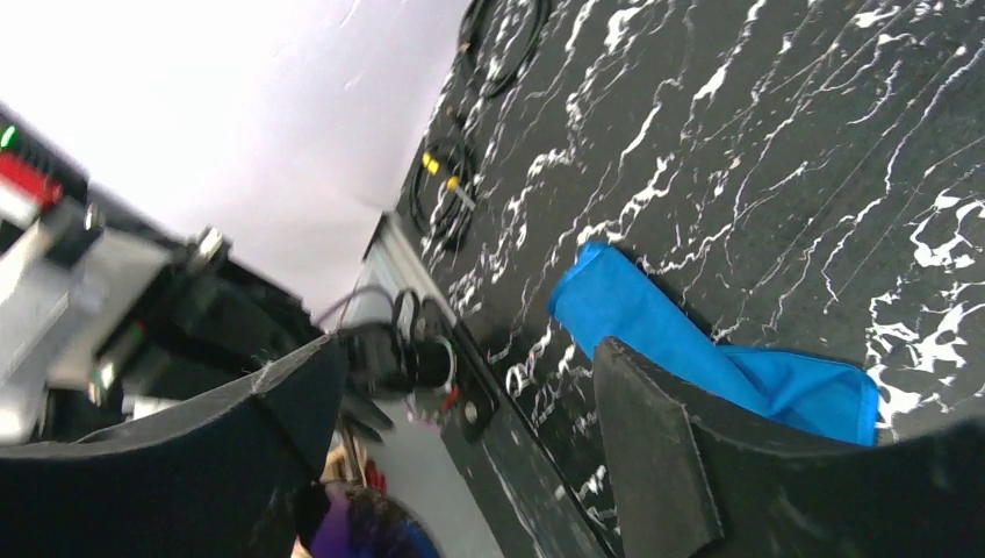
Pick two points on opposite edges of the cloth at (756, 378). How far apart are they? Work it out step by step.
True span ~ 24.7 cm
Edge pixels: (558, 281), (875, 437)
Apparent span = sqrt((875 - 558)**2 + (437 - 281)**2) = 353 px
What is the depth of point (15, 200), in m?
0.191
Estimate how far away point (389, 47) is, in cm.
63.8
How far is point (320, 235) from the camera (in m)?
0.760
